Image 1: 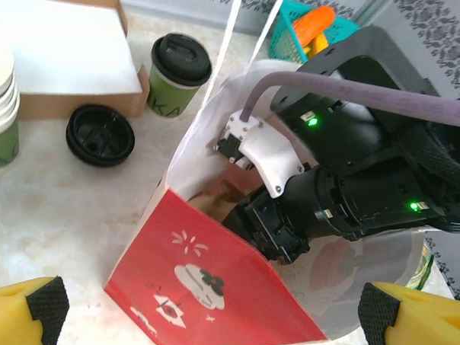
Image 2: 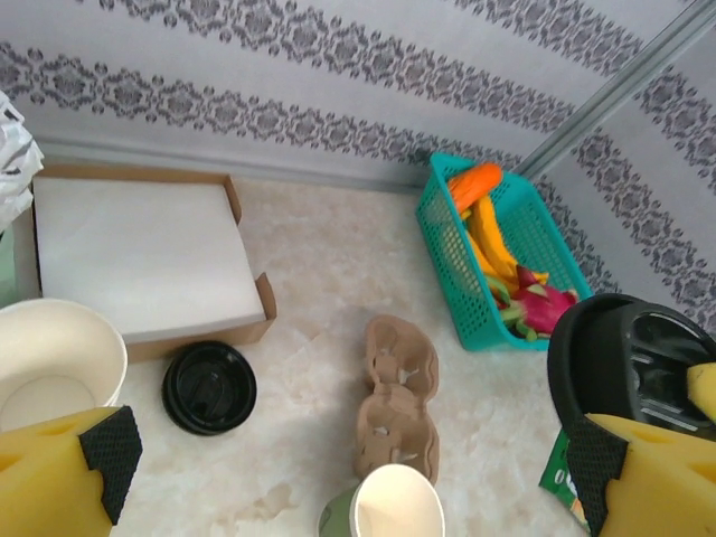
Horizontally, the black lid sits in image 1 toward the left.
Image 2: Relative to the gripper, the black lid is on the left.
